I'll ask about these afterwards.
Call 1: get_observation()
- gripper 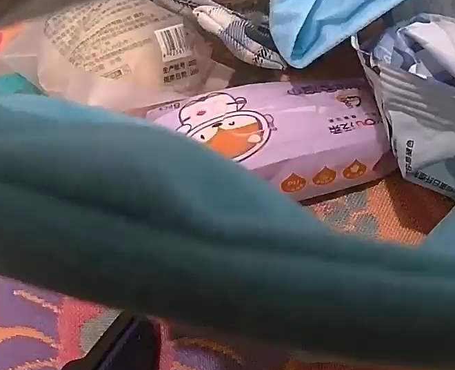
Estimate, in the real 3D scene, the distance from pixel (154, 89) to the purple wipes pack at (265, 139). Around 45 mm.
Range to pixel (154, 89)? Roughly 143 mm.
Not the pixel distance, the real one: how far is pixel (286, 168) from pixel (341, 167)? approx 17 mm
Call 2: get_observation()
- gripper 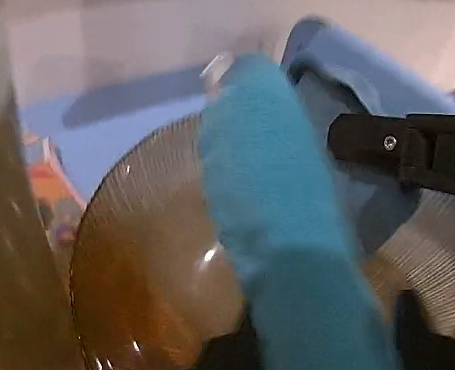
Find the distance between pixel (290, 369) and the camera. About 88 mm.
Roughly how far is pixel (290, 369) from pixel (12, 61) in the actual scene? 352 mm
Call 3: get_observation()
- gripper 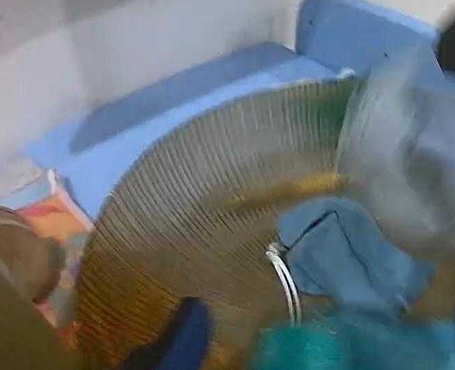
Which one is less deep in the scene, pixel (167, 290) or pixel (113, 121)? Pixel (167, 290), by the look of it.
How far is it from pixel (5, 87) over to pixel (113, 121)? Somewhere around 107 mm.
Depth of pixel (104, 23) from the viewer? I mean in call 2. Its depth is about 362 mm.
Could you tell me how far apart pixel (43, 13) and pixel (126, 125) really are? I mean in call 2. It's about 134 mm.
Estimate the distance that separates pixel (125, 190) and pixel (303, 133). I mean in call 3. Somewhere around 119 mm.
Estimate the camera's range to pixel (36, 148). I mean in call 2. I'd say 346 mm.
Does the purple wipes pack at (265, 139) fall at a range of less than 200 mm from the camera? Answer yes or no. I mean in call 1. yes
